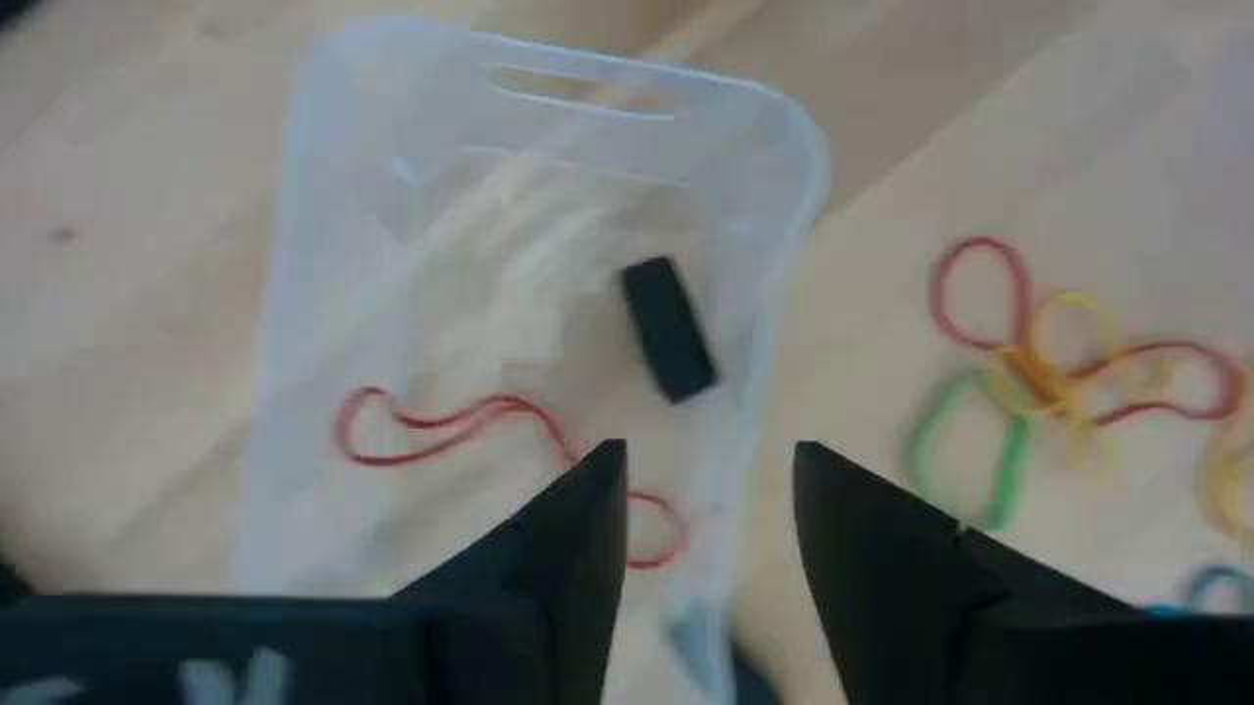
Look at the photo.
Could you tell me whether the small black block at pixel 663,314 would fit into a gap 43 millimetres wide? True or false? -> True
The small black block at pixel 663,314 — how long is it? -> 52 millimetres
